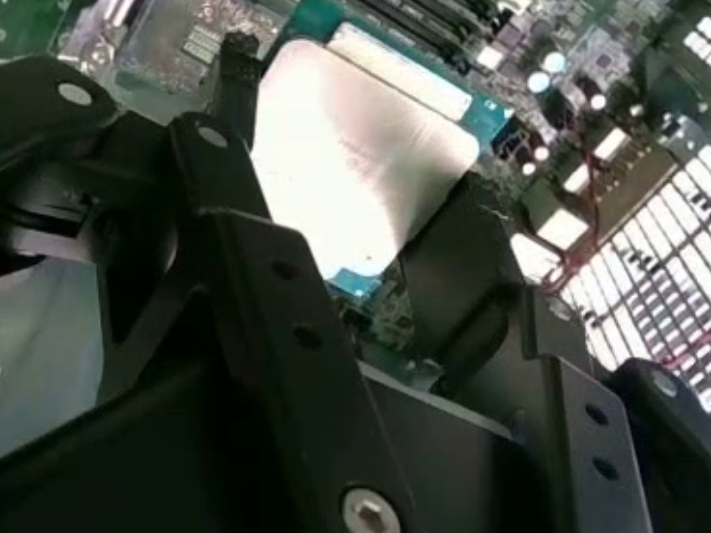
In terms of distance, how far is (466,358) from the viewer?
12.9 centimetres

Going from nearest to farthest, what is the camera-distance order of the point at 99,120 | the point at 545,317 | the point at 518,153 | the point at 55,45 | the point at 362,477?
1. the point at 362,477
2. the point at 99,120
3. the point at 545,317
4. the point at 55,45
5. the point at 518,153

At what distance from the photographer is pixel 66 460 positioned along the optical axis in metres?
0.062

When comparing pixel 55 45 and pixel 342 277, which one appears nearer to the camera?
pixel 342 277

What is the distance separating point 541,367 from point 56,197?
6.7 centimetres

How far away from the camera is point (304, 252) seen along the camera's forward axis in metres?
0.091

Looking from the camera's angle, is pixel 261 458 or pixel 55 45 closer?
pixel 261 458

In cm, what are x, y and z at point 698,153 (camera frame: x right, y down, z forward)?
(12.1, -4.1, 27.9)

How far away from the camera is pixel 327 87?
0.441 ft

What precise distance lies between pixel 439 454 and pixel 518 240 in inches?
9.18

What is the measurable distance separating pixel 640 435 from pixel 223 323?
6.2cm

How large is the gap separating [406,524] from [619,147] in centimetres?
26.4

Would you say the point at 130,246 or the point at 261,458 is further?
the point at 130,246

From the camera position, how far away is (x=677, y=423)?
4.23 inches

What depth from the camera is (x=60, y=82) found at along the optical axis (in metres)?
0.102

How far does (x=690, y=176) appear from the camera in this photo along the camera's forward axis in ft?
0.911

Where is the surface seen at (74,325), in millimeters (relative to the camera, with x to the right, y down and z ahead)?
(-103, 22, 276)

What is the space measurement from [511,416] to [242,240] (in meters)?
0.042

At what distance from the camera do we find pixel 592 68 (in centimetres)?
29.7

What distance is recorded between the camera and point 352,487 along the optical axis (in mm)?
66

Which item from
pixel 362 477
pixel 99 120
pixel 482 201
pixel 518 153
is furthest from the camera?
pixel 518 153

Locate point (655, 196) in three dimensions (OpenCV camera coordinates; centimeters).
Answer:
(11.0, -2.6, 28.9)

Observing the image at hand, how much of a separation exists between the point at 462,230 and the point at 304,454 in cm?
8.6
